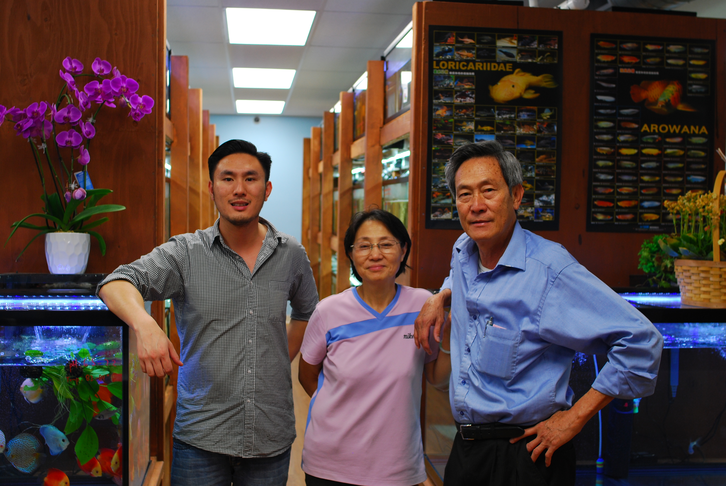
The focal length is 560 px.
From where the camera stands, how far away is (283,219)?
10844 millimetres

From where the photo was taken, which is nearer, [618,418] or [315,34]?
[618,418]

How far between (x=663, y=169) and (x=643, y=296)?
0.93m

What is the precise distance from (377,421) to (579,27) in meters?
2.42

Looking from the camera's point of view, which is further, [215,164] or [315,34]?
[315,34]

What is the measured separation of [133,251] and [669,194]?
2784 mm

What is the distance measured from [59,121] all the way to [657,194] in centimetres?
296

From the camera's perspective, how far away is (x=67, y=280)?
2.26 metres

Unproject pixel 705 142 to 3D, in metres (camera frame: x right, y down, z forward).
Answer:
(1.87, -0.55, 3.05)

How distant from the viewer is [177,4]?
15.4 feet

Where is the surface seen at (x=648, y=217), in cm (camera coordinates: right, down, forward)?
(156, -14, 305)

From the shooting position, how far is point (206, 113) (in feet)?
24.0

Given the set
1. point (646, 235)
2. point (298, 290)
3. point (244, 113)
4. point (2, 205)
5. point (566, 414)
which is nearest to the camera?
point (566, 414)

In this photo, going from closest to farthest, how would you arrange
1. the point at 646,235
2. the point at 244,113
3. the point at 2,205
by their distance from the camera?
the point at 2,205
the point at 646,235
the point at 244,113

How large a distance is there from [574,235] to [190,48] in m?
4.65

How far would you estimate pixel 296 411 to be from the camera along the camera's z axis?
449 cm

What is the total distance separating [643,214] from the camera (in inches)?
120

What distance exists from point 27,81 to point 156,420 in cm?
165

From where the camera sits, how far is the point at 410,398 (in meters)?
1.64

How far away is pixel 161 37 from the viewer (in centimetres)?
257

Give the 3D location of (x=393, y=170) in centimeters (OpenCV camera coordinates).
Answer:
(21, -51, 388)

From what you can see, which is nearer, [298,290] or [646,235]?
[298,290]

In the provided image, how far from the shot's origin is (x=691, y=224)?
261cm
